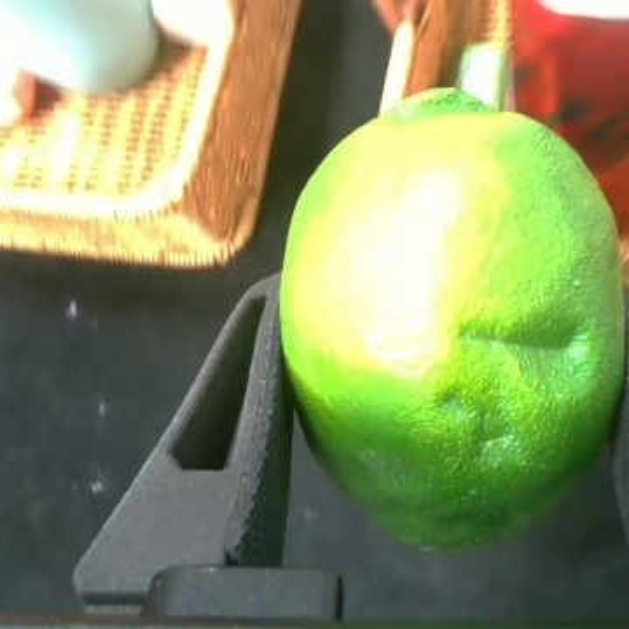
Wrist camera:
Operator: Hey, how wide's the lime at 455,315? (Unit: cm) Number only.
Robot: 6.3
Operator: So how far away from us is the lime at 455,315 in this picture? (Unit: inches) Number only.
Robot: 3.4
